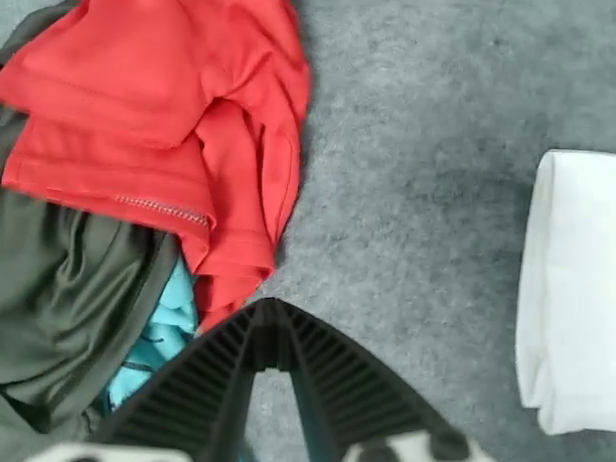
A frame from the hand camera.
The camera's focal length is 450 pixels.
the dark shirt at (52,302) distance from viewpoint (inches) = 9
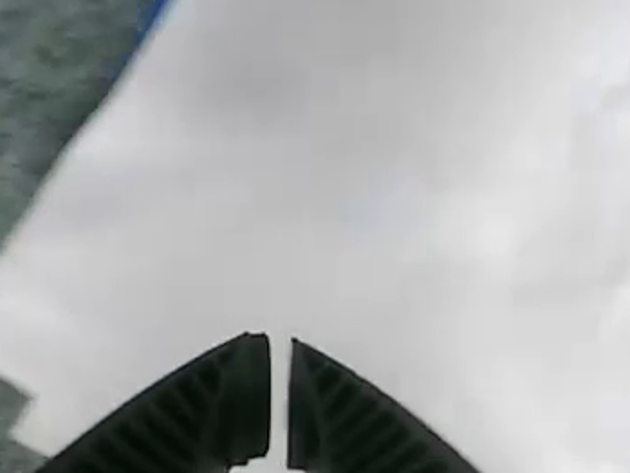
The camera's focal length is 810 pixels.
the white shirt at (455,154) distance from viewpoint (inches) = 8
